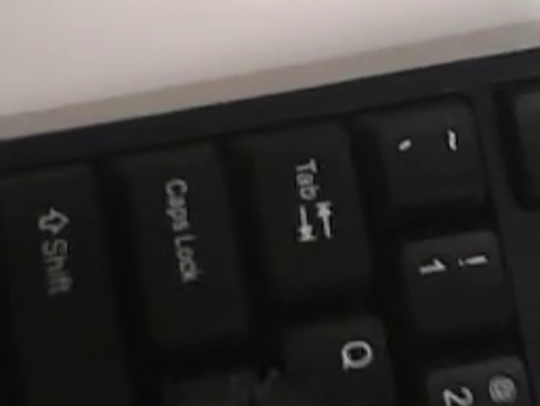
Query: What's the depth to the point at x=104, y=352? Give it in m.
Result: approx. 0.143 m
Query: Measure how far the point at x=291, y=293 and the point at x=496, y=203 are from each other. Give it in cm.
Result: approx. 3.2 cm
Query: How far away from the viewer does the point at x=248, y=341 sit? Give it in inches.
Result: approx. 5.7 in
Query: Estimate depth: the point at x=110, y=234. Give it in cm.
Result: approx. 14.6 cm
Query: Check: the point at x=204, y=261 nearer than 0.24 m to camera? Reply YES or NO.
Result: YES
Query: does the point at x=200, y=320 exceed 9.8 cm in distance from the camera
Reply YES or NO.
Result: YES
